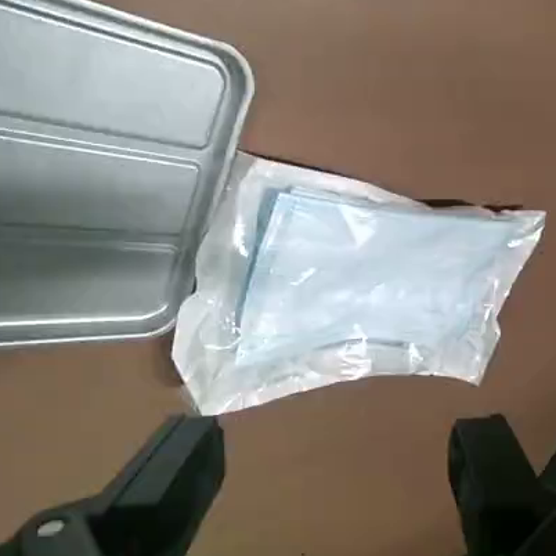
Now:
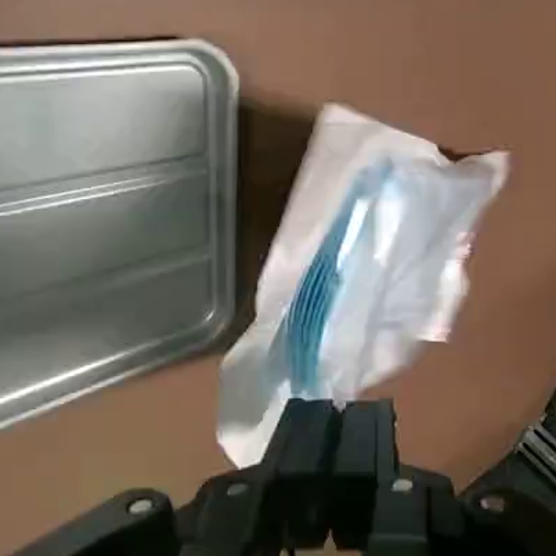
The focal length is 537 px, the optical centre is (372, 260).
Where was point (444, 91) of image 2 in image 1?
[479, 166]
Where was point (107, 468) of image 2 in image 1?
[136, 424]
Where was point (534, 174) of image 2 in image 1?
[541, 258]
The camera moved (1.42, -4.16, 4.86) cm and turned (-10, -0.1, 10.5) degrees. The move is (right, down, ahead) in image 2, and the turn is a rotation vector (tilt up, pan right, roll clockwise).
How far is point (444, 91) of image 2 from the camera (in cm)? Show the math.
Match in image 1: (479, 166)
Lens distortion: small
With the camera's turn undone = (479, 166) rotated by (10, 0.1, -10.5) degrees = (457, 46)
Disparity in y = 46 - 91 = -45 px
Pixels from centre = 46 - 260 = -214 px
Depth = (focal length * move down - pixels from centre * move ahead) / disparity = (537 * (-4.16) - (-214) * 4.86) / (-45) = (-2233.92 - (-1040.04)) / (-45) = -1193.88 / (-45) = 26.5 cm
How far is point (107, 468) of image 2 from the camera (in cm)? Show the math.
Match in image 1: (136, 424)
Lens distortion: small
With the camera's turn undone = (136, 424) rotated by (10, 0.1, -10.5) degrees = (171, 364)
Disparity in y = 364 - 468 = -104 px
Pixels from centre = 364 - 260 = 104 px
Depth = (focal length * move down - pixels from centre * move ahead) / disparity = (537 * (-4.16) - 104 * 4.86) / (-104) = (-2233.92 - 505.44) / (-104) = -2739.36 / (-104) = 26.3 cm
